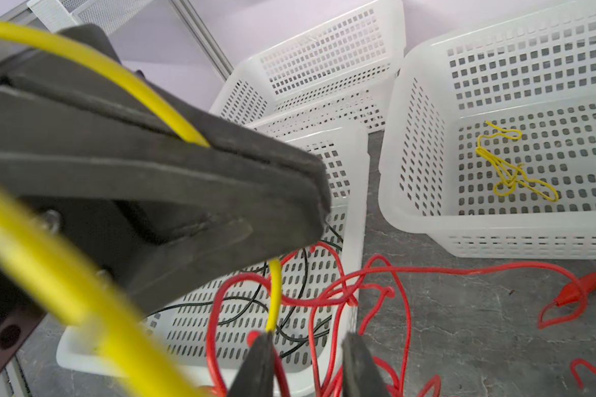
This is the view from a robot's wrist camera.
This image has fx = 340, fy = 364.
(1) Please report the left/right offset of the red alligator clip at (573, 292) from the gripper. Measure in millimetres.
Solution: 218 millimetres to the right.
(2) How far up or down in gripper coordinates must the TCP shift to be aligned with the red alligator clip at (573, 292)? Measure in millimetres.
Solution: 127 millimetres down.
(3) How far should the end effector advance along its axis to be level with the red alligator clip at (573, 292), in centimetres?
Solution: 13.7 centimetres.
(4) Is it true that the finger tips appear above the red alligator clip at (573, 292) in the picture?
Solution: No.
